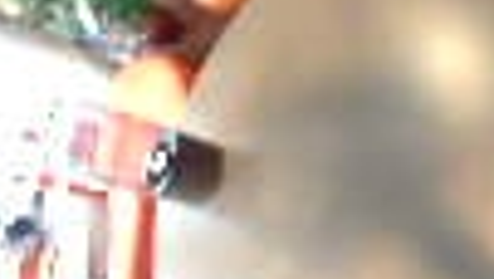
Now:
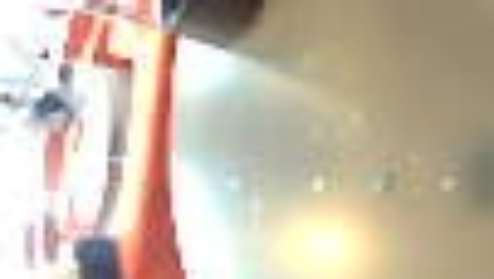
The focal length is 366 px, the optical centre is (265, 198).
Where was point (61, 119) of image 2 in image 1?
[34, 243]
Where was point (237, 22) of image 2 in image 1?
[209, 187]
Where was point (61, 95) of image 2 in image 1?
[33, 220]
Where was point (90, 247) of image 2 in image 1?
out of view
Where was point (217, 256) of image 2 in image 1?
out of view
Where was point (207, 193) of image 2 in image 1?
out of view
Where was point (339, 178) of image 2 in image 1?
out of view
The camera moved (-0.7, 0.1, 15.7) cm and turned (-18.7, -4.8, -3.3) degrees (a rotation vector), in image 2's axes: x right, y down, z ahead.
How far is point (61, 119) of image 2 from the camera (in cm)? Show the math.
In image 1: (34, 243)
Lens distortion: too large to triangulate
Depth by eye ≈ 421.9 cm
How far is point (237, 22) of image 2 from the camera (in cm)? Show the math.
In image 1: (209, 187)
Lens distortion: too large to triangulate
Depth by eye ≈ 40.8 cm
